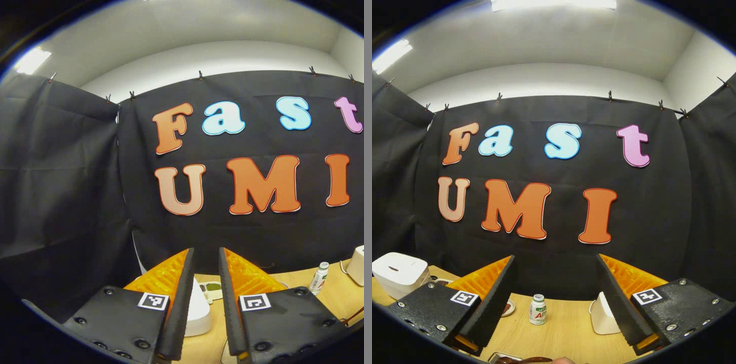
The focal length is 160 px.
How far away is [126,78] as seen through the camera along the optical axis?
109.4 cm

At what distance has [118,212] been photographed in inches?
39.38

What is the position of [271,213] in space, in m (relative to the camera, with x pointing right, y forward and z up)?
(0.417, 0.661, -0.168)

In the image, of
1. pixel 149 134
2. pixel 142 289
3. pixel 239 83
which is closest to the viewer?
pixel 142 289

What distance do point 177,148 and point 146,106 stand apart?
0.470m

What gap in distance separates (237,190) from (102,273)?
3.105 feet

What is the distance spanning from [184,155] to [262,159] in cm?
41.8

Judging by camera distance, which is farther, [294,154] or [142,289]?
[294,154]

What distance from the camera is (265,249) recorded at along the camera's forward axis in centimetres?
66.9

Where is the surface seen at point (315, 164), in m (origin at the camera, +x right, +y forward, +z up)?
(0.606, 0.554, 0.093)

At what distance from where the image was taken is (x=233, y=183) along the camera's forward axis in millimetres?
752

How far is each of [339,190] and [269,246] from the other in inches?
18.88

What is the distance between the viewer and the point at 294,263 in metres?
0.577

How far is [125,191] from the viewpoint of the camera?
107.5 centimetres

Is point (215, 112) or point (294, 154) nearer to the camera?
point (294, 154)

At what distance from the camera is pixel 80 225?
0.711 m

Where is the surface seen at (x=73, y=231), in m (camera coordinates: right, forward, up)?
(-0.573, 0.657, -0.280)

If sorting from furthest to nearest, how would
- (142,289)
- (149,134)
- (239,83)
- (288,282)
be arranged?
1. (149,134)
2. (239,83)
3. (288,282)
4. (142,289)

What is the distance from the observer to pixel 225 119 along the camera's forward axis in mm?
769

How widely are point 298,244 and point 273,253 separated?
0.469 feet

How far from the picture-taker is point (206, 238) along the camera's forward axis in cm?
83.9

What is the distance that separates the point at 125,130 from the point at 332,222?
1427mm

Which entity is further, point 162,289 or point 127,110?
point 127,110
